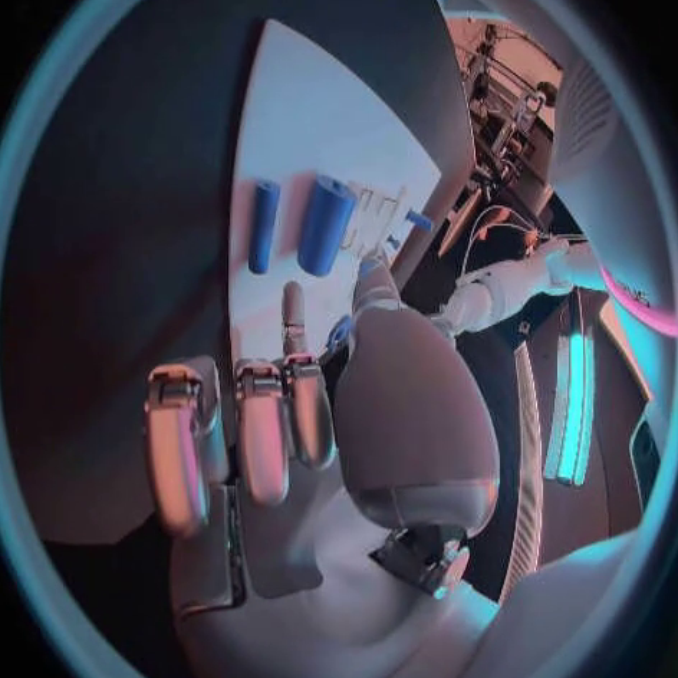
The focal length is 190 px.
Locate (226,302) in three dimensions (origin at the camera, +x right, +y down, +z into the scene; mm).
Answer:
(-89, -23, 137)

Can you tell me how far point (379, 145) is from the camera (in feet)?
0.484

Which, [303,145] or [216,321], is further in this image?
[216,321]

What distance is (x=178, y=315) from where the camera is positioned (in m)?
0.107

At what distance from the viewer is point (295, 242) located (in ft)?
0.502

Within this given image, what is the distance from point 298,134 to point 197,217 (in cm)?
7.2

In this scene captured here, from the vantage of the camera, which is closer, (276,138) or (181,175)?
(181,175)

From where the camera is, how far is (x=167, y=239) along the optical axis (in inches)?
2.95

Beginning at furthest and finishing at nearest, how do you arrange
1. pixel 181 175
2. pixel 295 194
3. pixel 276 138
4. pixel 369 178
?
pixel 369 178 > pixel 295 194 > pixel 276 138 > pixel 181 175

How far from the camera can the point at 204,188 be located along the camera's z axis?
0.077 meters

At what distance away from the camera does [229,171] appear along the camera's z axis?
8.1 centimetres

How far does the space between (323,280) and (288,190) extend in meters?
0.122

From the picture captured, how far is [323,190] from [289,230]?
0.124 feet

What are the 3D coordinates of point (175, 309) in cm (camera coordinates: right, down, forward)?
(-11.0, -1.6, 10.3)

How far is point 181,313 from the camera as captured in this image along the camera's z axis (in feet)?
0.358

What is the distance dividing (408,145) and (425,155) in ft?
0.222

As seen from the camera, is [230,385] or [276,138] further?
[230,385]

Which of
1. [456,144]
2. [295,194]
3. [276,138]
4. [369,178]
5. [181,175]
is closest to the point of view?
[181,175]

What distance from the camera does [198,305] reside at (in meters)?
0.118

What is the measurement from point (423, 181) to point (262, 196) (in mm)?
290

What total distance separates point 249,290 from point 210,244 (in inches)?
1.95

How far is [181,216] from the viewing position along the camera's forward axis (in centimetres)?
7.5

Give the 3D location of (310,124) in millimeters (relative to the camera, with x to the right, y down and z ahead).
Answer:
(-17, -109, 93)
